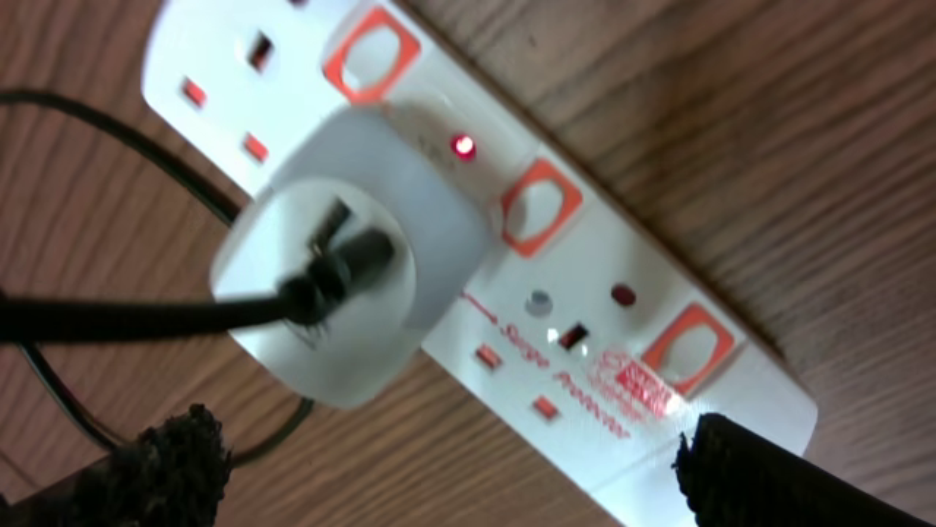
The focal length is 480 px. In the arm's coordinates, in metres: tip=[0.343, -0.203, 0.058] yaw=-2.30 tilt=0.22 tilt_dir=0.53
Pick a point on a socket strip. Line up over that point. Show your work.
Socket strip: pixel (582, 337)
Going straight down, the gripper lands at: (494, 337)
Offset right in the image ≈ 0.024 m
Offset up in the image ≈ 0.004 m
Image right, in the arm's axes = (cos(yaw), sin(yaw)) = (cos(-2.30), sin(-2.30)) = (-0.666, -0.746)
Image up, in the arm's axes = (-sin(yaw), cos(yaw)) = (0.746, -0.666)
Move = offset right · image right + offset up · image up = 0.024 · (-0.666, -0.746) + 0.004 · (0.746, -0.666) = (-0.013, -0.021) m
Target = tip + move = (0.343, -0.203) + (-0.013, -0.021) = (0.330, -0.224) m
Length of the move = √((-0.013)² + (-0.021)²) = 0.025 m
Already lined up (within 0.02 m)? 0.025 ≥ 0.02, so no
